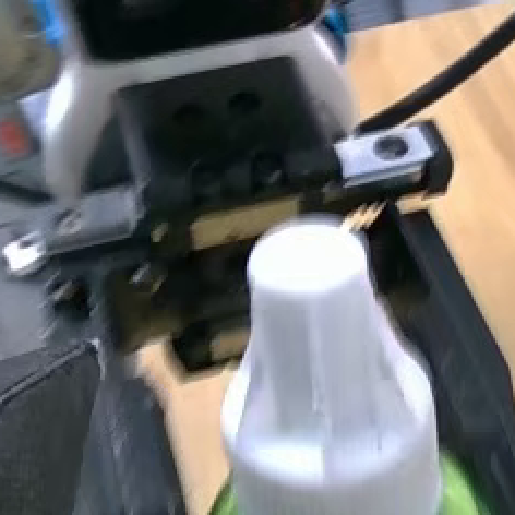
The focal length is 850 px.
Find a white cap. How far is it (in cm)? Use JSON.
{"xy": [328, 406], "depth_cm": 9.6}
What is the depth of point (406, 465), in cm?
10.0
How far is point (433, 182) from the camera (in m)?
0.16
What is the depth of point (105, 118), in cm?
15.8
